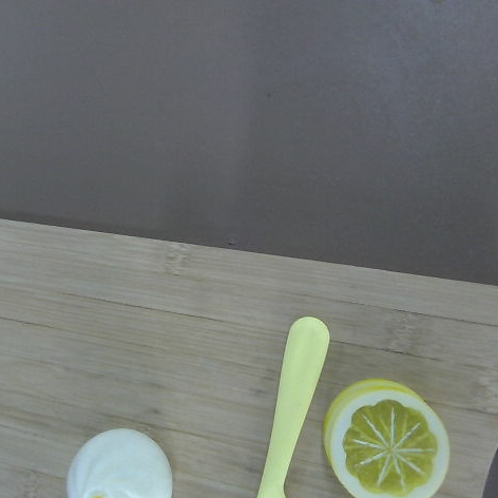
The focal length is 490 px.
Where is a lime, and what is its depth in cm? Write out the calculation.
Pixel: (386, 440)
Edges: (324, 442), (448, 442)
Apparent size = 448 - 324 = 124 px
Actual size ≈ 6.1 cm
Depth = focal length × actual size / apparent size = 490 × 6.1 / 124 = 24.1 cm
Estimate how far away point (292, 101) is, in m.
0.303
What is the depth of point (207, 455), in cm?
28.4
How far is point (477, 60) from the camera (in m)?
0.280
